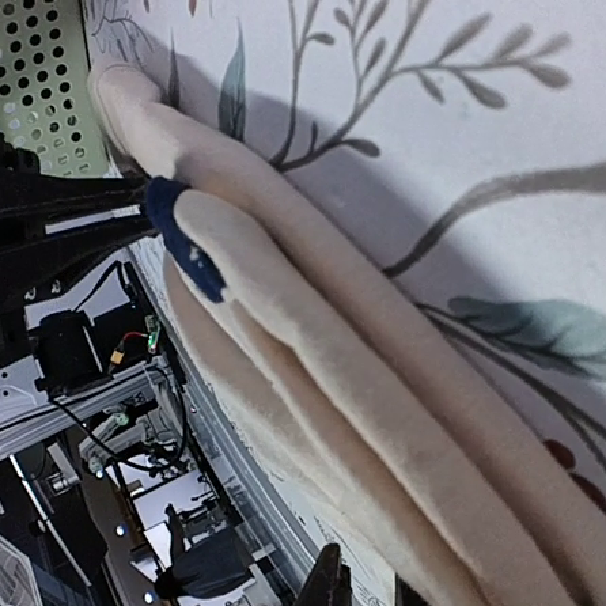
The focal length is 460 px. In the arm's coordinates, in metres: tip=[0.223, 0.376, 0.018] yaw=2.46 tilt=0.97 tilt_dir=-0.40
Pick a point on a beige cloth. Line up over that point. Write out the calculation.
Beige cloth: at (347, 393)
Spot straight below the gripper: (410, 534)
Error right in the image ≈ 0.001 m
Error up in the image ≈ 0.059 m
Image right, in the arm's axes = (cos(yaw), sin(yaw)) = (cos(2.46), sin(2.46)) = (-0.777, 0.630)
Image up, in the arm's axes = (-sin(yaw), cos(yaw)) = (-0.630, -0.777)
Move = error right · image right + error up · image up = 0.001 · (-0.777, 0.630) + 0.059 · (-0.630, -0.777) = (-0.038, -0.045) m
Target = tip + move = (0.223, 0.376) + (-0.038, -0.045) = (0.185, 0.331) m
Distance to move = √((-0.038)² + (-0.045)²) = 0.059 m
Lined up to begin with (within 0.02 m)? 0.059 ≥ 0.02, so no
